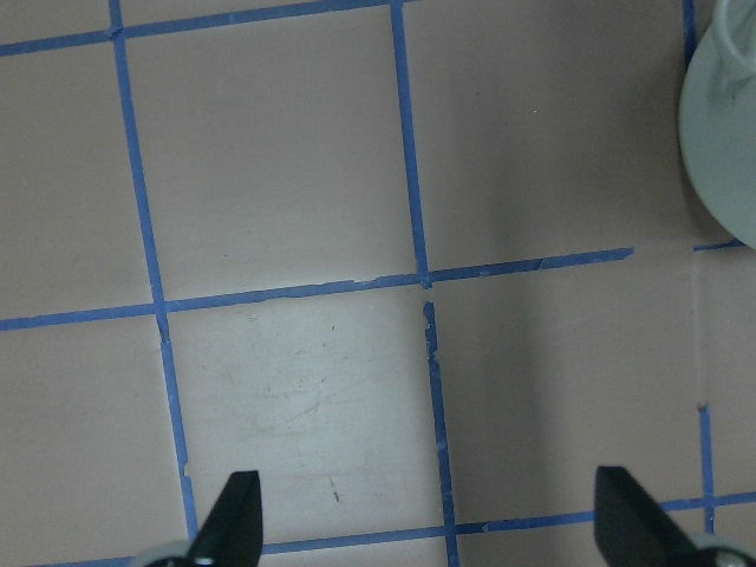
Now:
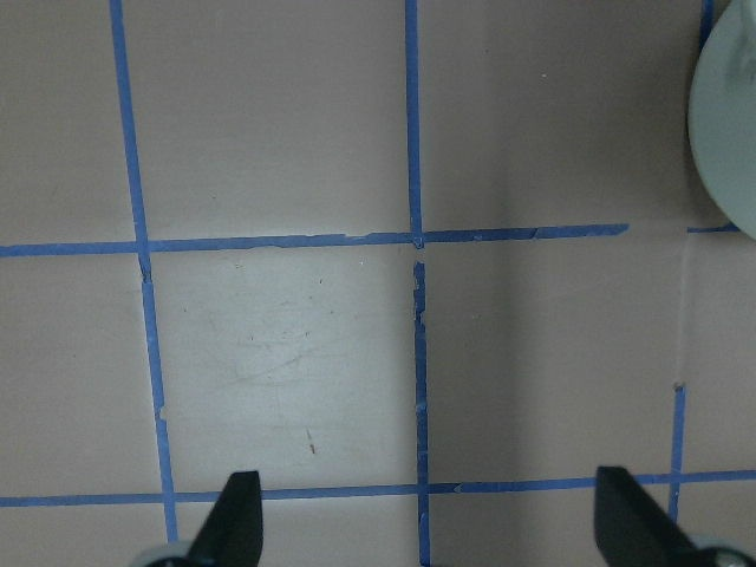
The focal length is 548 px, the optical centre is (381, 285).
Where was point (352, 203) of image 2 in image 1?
[358, 250]
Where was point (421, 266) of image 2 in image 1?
[430, 305]
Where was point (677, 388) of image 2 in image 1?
[700, 408]
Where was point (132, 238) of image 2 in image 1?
[150, 300]
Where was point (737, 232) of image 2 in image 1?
[743, 247]
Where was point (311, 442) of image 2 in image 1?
[334, 490]
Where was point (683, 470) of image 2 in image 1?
[716, 493]
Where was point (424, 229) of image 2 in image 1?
[431, 269]
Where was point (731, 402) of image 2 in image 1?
out of view
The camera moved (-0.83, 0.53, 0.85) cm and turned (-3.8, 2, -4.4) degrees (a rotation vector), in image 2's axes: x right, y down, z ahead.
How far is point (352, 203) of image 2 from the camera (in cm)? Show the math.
Match in image 1: (358, 250)
Lens distortion: small
Without the rotation = (358, 250) rotated by (3.8, -2, 4.4) degrees = (343, 211)
Disparity in x = 343 - 352 = -9 px, too small to triangulate
Depth by eye ≈ 47.3 cm
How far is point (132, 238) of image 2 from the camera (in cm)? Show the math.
Match in image 1: (150, 300)
Lens distortion: small
Without the rotation = (150, 300) rotated by (3.8, -2, 4.4) degrees = (128, 245)
Disparity in y = 245 - 238 = 7 px, too small to triangulate
Depth by eye ≈ 47.6 cm
